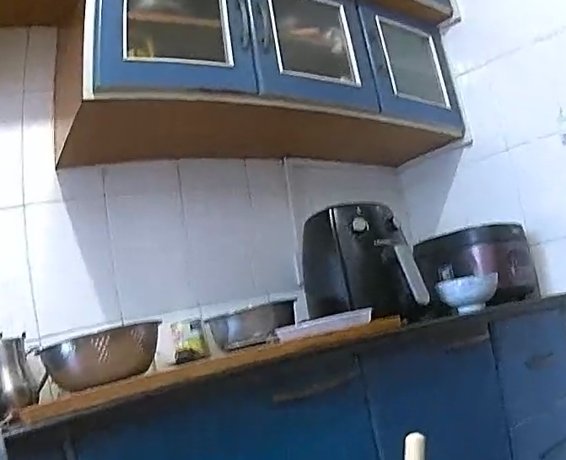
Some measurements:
1. Estimate depth: the point at (382, 36). In centimeters, please. A rough figure will do.
142 cm
2. Estimate depth: the point at (283, 445). In centimeters, please. A rough figure will do.
69 cm
3. Estimate depth: the point at (83, 238). In centimeters, please. A rough figure will do.
113 cm
4. Estimate depth: the point at (552, 400). In centimeters, please. A rough figure will do.
111 cm
